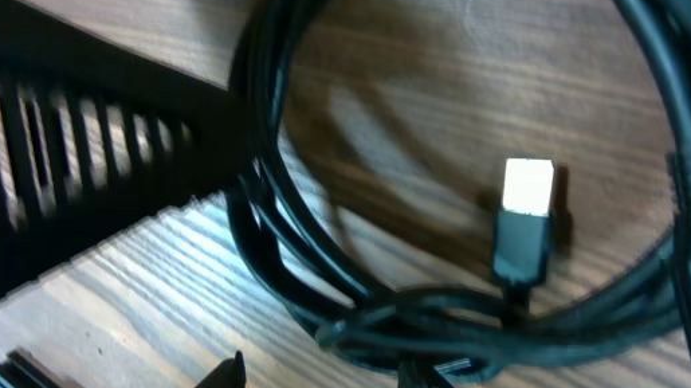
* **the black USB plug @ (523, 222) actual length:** 1.4 inches.
